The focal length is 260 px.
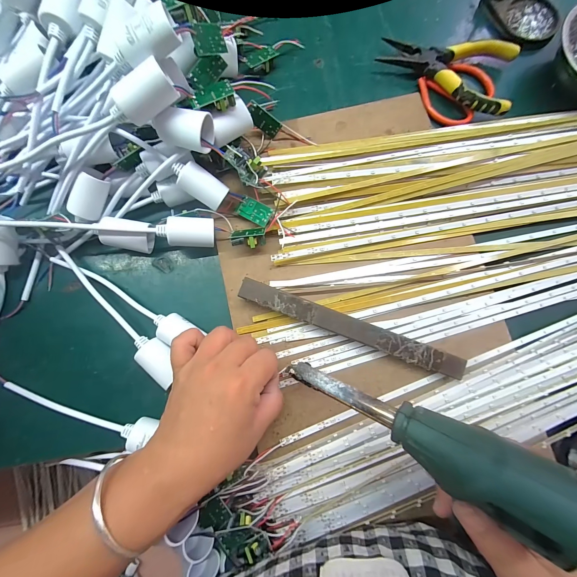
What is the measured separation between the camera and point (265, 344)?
0.844 ft

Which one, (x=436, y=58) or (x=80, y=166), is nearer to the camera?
(x=80, y=166)

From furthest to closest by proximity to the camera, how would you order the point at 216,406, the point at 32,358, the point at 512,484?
the point at 32,358 > the point at 216,406 > the point at 512,484

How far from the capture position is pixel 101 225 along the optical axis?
0.810 ft

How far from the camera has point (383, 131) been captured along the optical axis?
0.294 m

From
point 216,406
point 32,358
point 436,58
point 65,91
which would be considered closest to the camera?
point 216,406

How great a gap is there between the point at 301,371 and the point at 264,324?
64 mm

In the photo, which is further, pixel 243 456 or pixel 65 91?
pixel 65 91

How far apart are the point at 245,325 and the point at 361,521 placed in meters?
0.205

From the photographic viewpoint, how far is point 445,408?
0.240 m

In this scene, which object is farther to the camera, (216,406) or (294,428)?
(294,428)

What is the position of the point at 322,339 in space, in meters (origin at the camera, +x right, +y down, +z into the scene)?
(0.034, 0.050, 0.257)

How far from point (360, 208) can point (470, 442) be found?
210 millimetres

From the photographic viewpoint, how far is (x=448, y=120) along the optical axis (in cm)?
29.7

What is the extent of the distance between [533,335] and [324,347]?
8.08 inches

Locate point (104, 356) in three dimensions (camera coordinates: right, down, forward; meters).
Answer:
(-0.182, 0.067, 0.259)

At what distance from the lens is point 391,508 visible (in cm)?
23.6

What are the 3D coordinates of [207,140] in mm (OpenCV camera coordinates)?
(-72, -131, 232)

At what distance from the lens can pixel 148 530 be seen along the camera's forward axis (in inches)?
6.36

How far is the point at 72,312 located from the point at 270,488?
0.261 metres

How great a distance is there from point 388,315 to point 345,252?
0.077 meters

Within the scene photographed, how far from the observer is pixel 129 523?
159 mm

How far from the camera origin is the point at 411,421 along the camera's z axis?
0.162m
